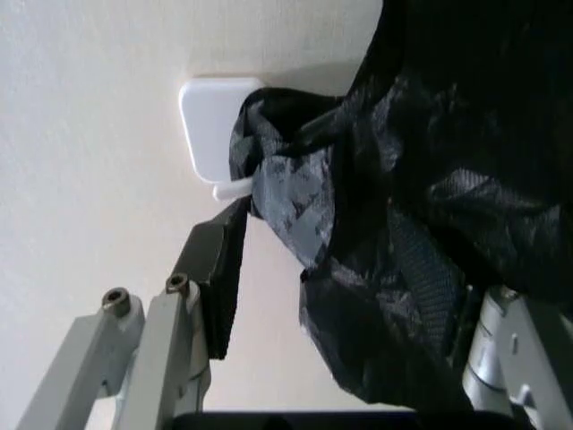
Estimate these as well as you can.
Check whether the distance from the camera to the spot at (37, 108) exceeds 30cm. no
Estimate the real-world distance between the spot at (277, 365) and the spot at (37, 108). 26.2cm
camera to the spot at (321, 47) distance pls 13.5cm
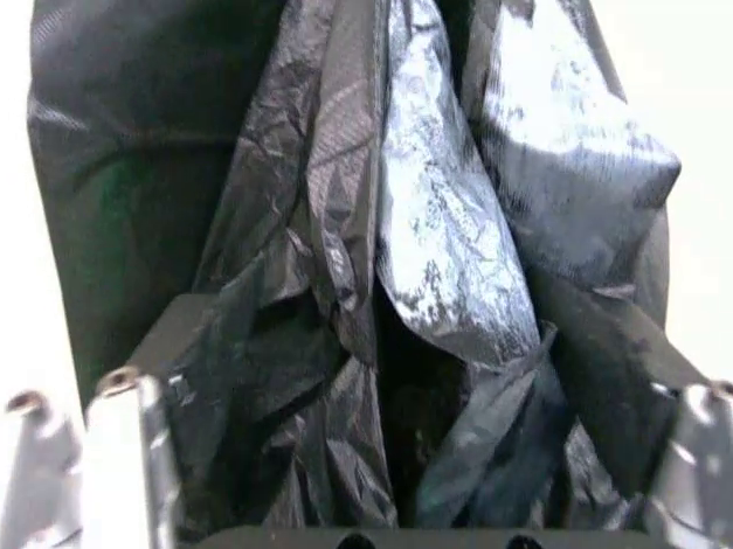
Check whether the distance from the camera to the spot at (98, 321) exceeds 8cm. yes
Estimate the real-world distance between the spot at (124, 265) and the spot at (128, 181). 2.6cm
camera to the spot at (124, 265) distance pls 15.1cm
